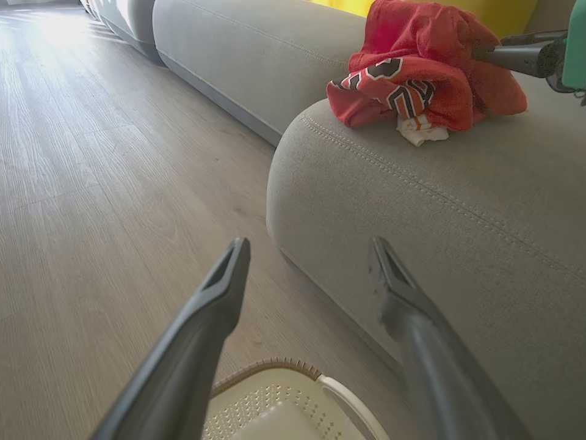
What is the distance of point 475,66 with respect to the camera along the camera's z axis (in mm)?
297

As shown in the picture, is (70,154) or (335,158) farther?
(70,154)

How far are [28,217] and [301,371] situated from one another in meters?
0.725

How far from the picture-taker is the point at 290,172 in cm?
43.1

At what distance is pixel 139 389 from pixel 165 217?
28.21 inches

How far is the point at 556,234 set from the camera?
248 millimetres

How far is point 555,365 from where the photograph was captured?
0.240 m

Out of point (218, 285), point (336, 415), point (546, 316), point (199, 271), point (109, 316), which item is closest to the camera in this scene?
point (218, 285)

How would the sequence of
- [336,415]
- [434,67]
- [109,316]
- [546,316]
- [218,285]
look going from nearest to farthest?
[218,285], [546,316], [434,67], [336,415], [109,316]

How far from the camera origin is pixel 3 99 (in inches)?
44.88

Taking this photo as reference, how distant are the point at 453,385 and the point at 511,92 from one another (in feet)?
1.239

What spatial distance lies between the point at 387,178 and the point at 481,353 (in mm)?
204

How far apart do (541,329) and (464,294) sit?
67 mm

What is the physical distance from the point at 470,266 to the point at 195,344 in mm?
281

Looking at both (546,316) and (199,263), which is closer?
(546,316)

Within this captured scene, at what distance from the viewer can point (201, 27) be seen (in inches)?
39.47

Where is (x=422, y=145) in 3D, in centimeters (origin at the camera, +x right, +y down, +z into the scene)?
(14.7, -8.5, 32.7)

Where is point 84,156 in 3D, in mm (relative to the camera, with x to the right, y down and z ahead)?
(-605, -186, 893)

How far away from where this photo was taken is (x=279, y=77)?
761 mm

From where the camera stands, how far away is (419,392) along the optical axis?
6.7 centimetres

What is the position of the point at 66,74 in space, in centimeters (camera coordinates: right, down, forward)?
(-101.7, -65.3, 135.8)

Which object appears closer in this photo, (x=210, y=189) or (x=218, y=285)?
(x=218, y=285)

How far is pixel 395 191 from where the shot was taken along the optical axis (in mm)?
319
